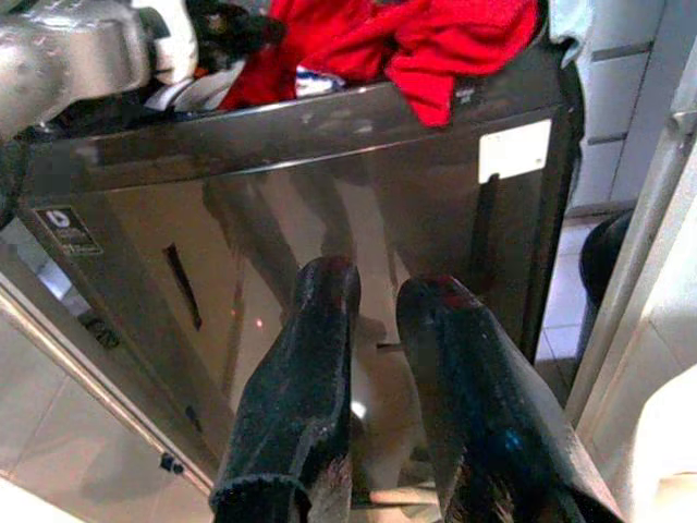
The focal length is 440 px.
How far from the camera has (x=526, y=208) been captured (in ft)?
1.399

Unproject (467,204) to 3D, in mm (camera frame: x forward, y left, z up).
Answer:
(421, -114, 50)

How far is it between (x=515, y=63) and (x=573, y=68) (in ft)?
0.153

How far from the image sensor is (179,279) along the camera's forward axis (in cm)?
48.6

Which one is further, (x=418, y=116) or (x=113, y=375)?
(x=113, y=375)

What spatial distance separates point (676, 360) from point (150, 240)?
1.701 ft

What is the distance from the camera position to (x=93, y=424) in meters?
0.592

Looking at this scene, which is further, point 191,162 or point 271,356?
point 191,162

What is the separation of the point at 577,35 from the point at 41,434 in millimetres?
680

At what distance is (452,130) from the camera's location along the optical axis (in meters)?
0.371

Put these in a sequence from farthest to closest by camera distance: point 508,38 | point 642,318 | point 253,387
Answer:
1. point 642,318
2. point 508,38
3. point 253,387

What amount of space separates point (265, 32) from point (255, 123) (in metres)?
0.072

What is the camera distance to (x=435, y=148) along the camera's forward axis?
381 mm

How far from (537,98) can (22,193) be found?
0.476 metres

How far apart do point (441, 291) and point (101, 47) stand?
27.8 centimetres

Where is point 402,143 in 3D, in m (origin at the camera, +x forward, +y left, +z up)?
(0.379, -0.046, 0.097)

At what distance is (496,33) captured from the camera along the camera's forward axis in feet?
1.035

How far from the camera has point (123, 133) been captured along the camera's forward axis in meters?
0.391

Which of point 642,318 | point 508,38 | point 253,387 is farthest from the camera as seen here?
point 642,318

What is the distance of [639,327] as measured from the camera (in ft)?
1.481

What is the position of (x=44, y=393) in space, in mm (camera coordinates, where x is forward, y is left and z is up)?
(526, 363, -164)

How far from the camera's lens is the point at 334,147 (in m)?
0.387

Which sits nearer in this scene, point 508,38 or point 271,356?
point 271,356
